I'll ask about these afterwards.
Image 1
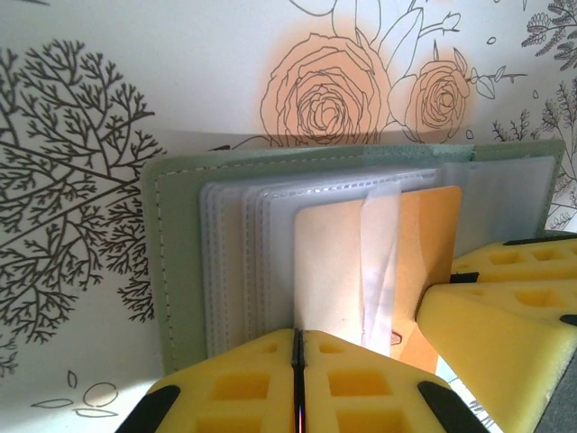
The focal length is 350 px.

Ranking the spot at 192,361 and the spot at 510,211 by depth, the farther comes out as the spot at 510,211.
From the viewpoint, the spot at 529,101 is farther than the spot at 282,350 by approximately 56 mm.
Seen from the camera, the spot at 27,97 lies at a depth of 62 mm.
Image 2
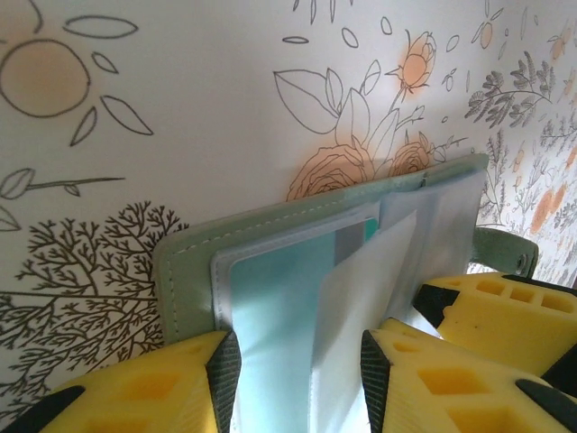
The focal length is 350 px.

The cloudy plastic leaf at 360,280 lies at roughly 118 mm from the camera.
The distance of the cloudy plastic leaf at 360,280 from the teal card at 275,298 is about 34 mm.
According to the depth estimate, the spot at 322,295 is 110 mm from the camera.
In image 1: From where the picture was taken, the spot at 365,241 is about 91 mm away.
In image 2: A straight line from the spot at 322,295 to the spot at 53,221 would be 74 mm long.
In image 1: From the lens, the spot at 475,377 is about 95 mm away.
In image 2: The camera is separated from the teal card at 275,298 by 98 mm.
